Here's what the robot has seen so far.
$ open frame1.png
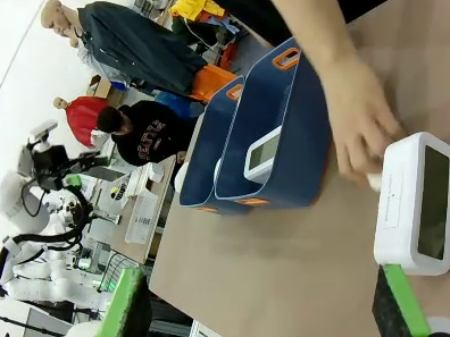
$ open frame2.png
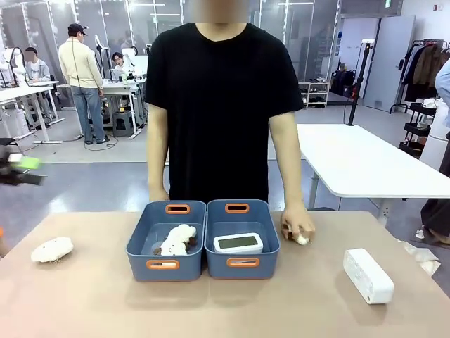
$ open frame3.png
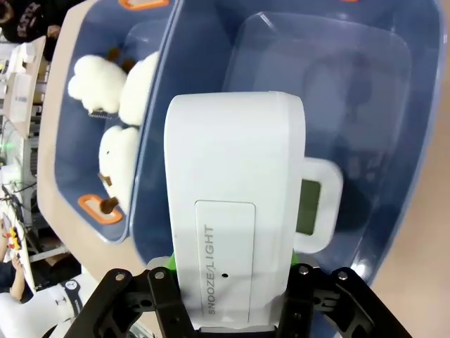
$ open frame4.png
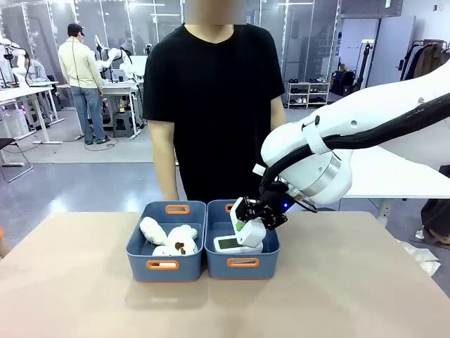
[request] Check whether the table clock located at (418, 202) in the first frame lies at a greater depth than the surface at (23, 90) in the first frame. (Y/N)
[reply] N
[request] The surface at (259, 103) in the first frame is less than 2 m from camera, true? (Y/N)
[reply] Y
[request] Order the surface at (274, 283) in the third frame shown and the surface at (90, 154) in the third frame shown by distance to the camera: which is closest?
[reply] The surface at (274, 283) in the third frame shown
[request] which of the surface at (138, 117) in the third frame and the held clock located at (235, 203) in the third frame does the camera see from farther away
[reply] The surface at (138, 117) in the third frame
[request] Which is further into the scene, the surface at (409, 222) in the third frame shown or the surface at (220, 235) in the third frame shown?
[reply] The surface at (409, 222) in the third frame shown
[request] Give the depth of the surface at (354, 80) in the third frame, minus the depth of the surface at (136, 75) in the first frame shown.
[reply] -2.04 m
